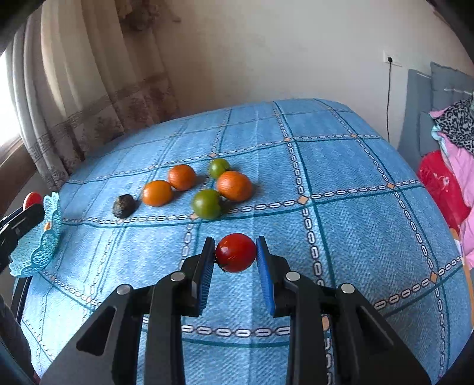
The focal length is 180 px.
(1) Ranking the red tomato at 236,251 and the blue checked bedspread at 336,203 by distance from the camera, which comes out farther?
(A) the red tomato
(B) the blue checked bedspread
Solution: (B)
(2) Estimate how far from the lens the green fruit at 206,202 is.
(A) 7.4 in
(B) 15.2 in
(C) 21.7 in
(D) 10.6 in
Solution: (A)
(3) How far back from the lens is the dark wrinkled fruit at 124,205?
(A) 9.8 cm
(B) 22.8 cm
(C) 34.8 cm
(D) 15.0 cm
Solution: (B)
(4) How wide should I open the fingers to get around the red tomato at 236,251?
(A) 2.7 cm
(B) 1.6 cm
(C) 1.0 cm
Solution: (A)
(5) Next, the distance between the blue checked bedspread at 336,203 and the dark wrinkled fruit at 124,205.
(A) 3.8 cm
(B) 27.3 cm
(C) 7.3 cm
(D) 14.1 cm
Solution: (B)
